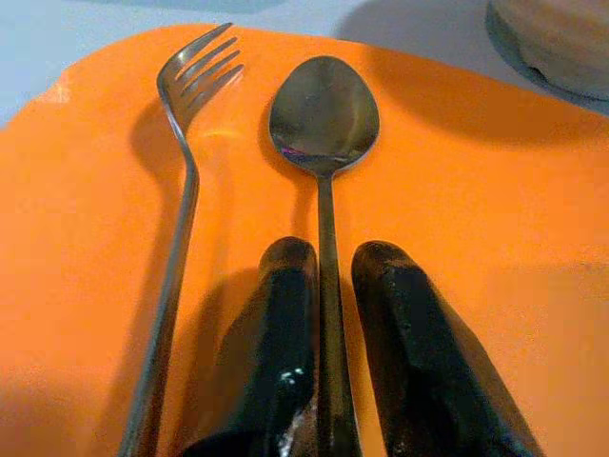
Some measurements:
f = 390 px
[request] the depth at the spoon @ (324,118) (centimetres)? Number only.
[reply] 13.9
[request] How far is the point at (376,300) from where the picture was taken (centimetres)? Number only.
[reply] 7.7
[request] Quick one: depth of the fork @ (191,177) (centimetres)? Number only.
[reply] 12.6
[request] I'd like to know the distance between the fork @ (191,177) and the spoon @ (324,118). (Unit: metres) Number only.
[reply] 0.051
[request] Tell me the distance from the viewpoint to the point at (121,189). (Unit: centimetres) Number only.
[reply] 12.7
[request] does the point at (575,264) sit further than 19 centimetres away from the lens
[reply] no
